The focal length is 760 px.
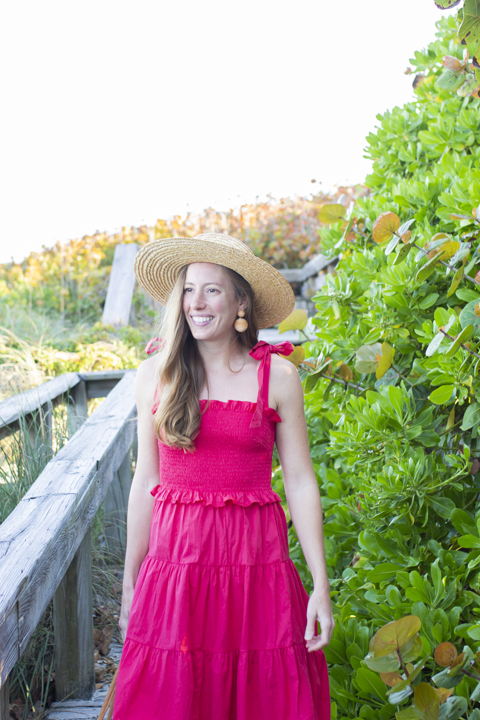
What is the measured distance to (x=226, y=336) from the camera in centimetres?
207

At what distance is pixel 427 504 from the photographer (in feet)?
6.98

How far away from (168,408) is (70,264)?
910cm

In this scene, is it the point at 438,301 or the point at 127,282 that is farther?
the point at 127,282

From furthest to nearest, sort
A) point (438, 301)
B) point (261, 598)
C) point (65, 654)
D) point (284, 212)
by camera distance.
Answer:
1. point (284, 212)
2. point (65, 654)
3. point (438, 301)
4. point (261, 598)

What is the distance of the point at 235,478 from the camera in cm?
195

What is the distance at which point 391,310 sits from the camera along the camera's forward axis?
2.34 meters

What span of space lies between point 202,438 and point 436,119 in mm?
1710

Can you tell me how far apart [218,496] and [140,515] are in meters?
0.27

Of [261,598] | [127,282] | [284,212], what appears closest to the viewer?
[261,598]

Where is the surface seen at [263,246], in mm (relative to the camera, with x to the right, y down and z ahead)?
(321, -1565, 10566)

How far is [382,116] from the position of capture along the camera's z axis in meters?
3.19

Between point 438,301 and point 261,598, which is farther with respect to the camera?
point 438,301

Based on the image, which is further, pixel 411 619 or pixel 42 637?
pixel 42 637

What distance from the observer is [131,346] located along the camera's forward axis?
7.79 meters

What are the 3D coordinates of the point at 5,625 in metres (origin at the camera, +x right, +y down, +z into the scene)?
(-0.48, 0.55, 1.51)

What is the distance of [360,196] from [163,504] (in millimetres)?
2352

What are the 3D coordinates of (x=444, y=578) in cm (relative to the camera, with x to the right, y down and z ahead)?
(54, 58, 202)

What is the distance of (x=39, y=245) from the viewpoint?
38.7 ft

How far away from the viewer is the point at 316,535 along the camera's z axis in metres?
1.96

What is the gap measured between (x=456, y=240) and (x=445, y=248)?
0.03 m

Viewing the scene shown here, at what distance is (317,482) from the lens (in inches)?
94.2

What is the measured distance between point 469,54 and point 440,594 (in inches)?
56.9
